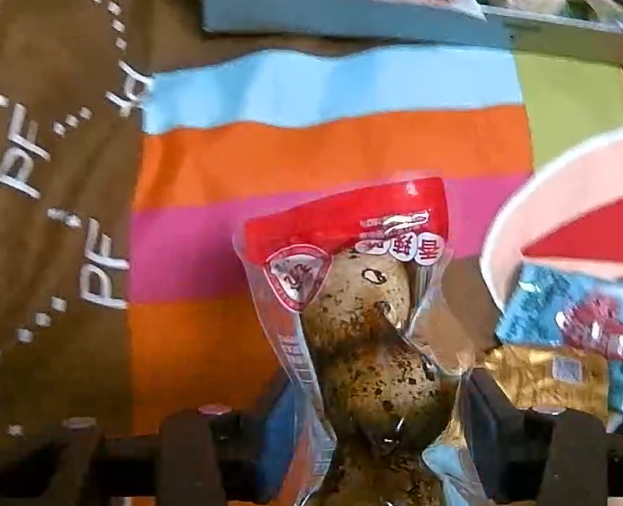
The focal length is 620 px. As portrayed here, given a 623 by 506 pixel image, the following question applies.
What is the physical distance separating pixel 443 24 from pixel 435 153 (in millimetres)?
71

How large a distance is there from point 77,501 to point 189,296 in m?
0.182

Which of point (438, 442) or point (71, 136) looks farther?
point (71, 136)

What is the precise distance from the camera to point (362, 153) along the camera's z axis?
0.950 ft

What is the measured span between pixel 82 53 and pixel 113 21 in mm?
26

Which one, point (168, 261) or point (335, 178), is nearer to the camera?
point (168, 261)

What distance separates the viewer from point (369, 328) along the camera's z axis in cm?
15.2

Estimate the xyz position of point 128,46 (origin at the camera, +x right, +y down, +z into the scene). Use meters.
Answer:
(-0.091, -0.099, 0.284)

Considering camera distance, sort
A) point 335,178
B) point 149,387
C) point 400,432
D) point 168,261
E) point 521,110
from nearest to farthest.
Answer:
1. point 400,432
2. point 149,387
3. point 168,261
4. point 335,178
5. point 521,110

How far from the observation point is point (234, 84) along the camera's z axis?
29.6 centimetres

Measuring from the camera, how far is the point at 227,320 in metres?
0.253

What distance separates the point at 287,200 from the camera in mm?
275

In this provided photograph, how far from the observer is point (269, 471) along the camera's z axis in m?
0.111

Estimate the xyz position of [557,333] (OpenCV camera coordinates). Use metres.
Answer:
(0.113, 0.038, 0.272)

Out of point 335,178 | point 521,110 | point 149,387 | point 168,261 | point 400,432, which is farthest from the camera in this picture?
point 521,110

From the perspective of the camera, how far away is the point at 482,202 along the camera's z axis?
297 mm

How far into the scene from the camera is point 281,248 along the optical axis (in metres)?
0.164

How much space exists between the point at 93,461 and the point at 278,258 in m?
0.084

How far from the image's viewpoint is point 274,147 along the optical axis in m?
0.284

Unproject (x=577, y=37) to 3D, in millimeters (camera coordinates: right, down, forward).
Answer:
(145, -120, 309)

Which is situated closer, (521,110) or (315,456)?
(315,456)

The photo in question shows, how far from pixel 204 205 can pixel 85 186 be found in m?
0.053

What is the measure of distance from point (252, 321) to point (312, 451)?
0.373 feet
